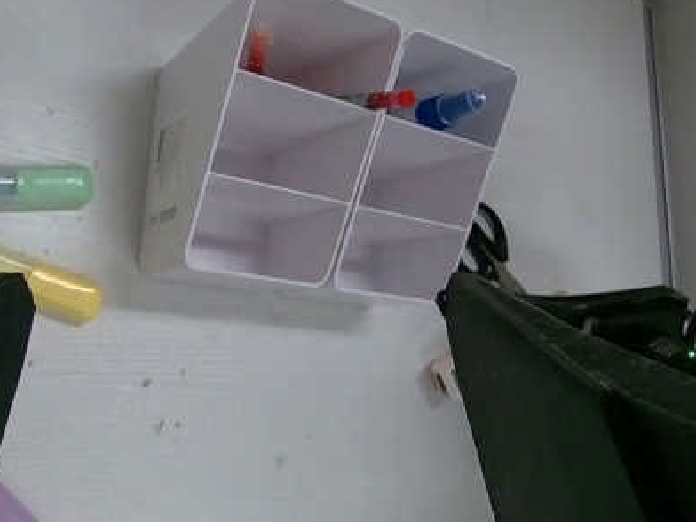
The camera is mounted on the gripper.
- Is the thin red pen near (389, 100) sitting left or right of the fingertips?
- Right
- fingertips to the thin red pen near (389, 100), forward component along the approach axis only?
- 204 millimetres
- Is the organiser tray near (174, 171) beyond where the jaws end up after a 80 millimetres advance along their pointing direction?
- Yes
- How much do the fingers need to go left or right to get in line with the organiser tray near (174, 171)?
- Left by 45 millimetres
